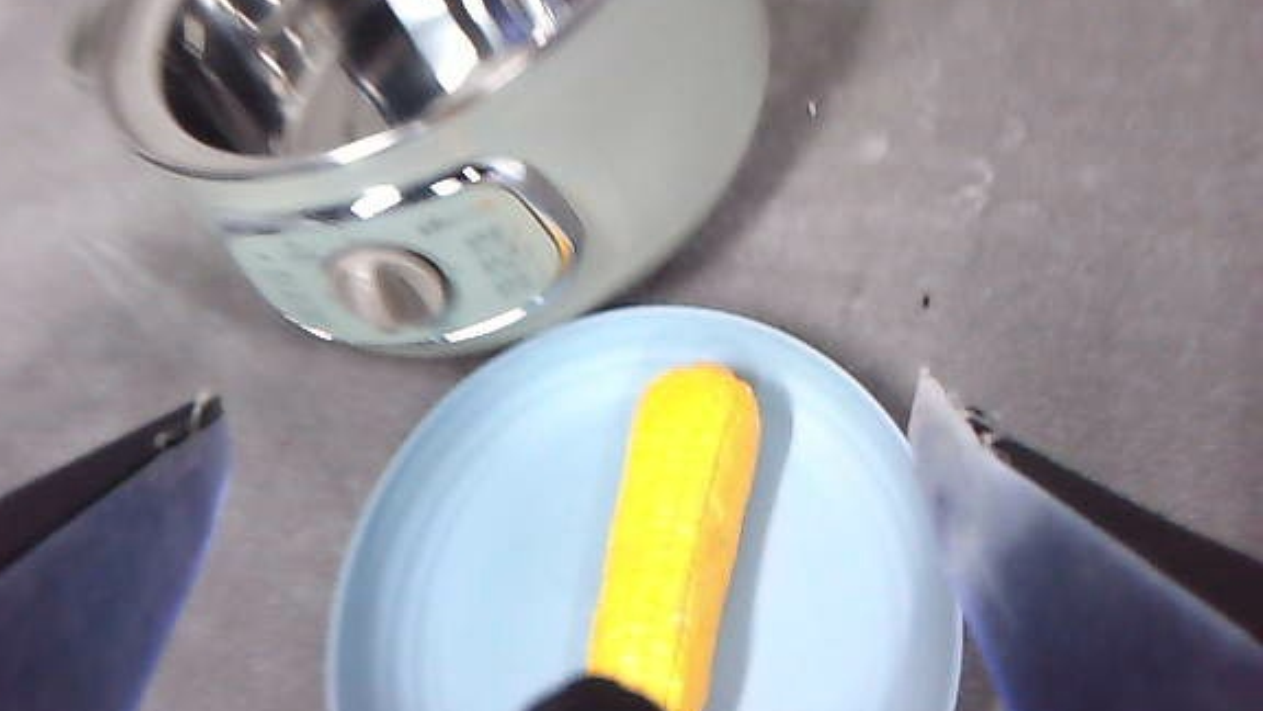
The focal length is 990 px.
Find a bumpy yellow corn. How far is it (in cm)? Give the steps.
Pixel: (696, 433)
Edge pixels: (643, 694), (709, 365)
Size in the image = sqrt((709 - 643)^2 + (694 - 365)^2) = 336 px
Physical size ≈ 10.0 cm
Distance = focal length * physical size / size in the image = 990 * 10.0 / 336 = 29.5 cm
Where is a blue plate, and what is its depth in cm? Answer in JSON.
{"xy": [470, 573], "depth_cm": 34.3}
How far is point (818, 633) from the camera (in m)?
0.29
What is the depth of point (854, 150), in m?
0.39
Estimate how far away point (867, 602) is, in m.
0.29
